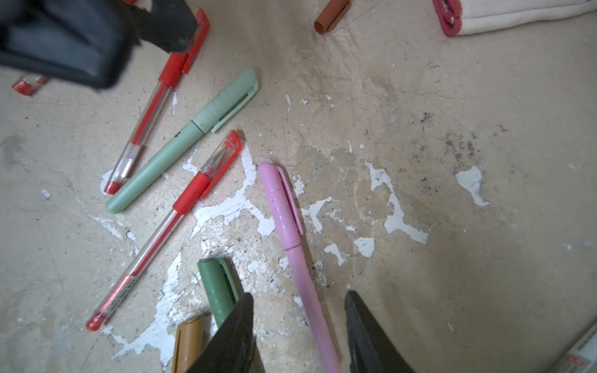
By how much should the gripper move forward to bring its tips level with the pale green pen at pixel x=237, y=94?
Roughly 4.1 in.

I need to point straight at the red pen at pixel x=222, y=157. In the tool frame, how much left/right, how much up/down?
2.2 in left and 1.5 in up.

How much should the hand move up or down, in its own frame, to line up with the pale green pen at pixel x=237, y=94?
3.0 in up.

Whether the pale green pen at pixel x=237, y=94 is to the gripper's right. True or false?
False.

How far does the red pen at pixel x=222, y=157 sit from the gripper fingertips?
Roughly 4.1 in.

